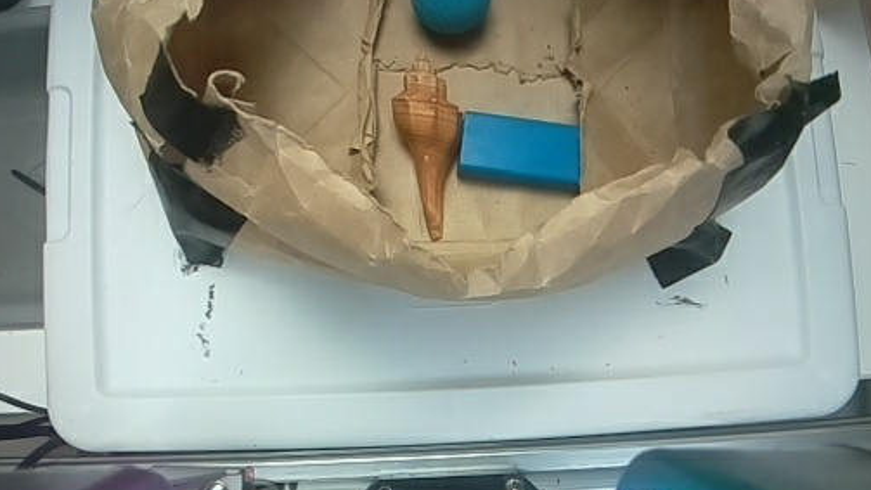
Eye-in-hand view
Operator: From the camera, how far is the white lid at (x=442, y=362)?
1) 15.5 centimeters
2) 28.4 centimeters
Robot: 2
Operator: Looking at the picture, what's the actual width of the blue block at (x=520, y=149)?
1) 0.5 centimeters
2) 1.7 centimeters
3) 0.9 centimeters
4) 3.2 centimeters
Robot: 4
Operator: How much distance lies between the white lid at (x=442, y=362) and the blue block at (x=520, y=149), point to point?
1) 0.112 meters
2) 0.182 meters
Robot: 1
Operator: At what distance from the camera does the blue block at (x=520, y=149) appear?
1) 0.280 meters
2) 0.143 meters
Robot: 1
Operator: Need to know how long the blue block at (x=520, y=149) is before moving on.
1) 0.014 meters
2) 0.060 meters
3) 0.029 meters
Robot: 2
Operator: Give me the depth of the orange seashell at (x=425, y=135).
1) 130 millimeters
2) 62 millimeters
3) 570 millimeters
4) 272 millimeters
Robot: 4
